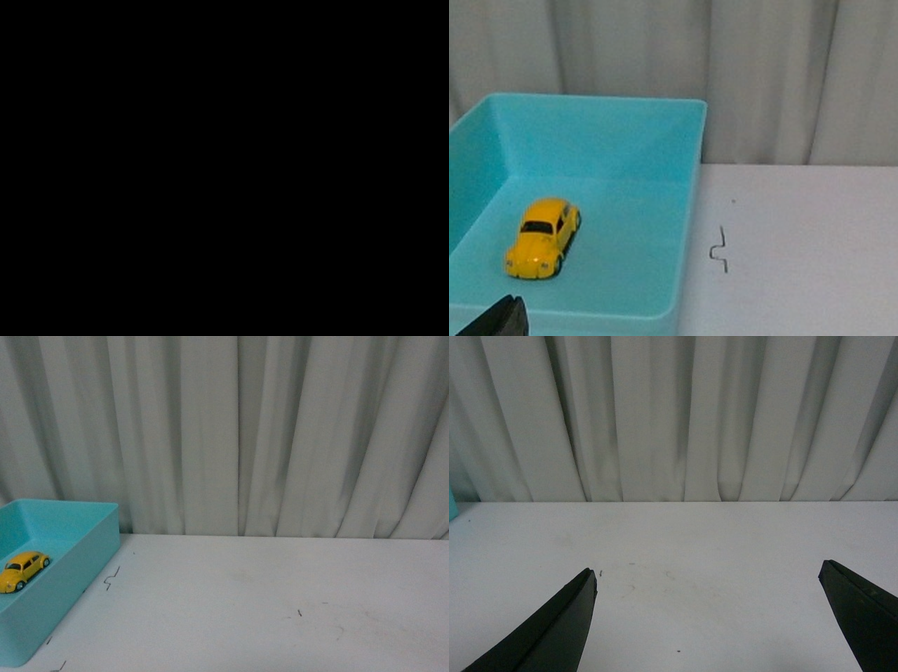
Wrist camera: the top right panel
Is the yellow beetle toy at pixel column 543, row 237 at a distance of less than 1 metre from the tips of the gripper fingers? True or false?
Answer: True
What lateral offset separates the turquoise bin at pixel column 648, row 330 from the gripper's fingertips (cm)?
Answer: Left by 3.2 centimetres
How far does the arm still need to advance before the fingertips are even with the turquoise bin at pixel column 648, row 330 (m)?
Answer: 0.153 metres
